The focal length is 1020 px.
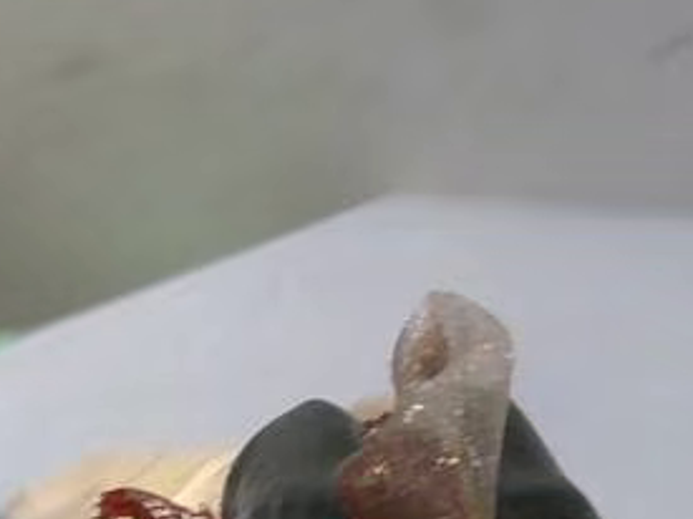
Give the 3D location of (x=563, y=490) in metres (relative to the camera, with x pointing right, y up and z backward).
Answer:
(0.015, -0.016, -0.069)

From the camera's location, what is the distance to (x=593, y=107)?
85.4 centimetres

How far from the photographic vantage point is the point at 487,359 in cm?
7.7

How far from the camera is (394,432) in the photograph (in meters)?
0.068

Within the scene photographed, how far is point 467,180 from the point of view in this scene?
34.66 inches

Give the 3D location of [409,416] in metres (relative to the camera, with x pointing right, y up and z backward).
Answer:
(0.004, -0.011, -0.069)

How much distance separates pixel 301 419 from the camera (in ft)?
0.283

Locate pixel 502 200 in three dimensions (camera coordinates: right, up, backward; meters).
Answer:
(0.129, 0.048, -0.870)

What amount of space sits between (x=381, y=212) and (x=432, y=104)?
0.108 metres

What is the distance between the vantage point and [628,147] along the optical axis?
85.2 centimetres

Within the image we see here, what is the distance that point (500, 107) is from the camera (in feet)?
2.845

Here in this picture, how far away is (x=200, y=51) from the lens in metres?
0.973

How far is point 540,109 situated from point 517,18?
0.244 feet

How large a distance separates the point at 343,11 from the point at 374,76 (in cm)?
6.1

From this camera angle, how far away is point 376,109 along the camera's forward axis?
2.958 feet

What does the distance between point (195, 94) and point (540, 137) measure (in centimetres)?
33.1
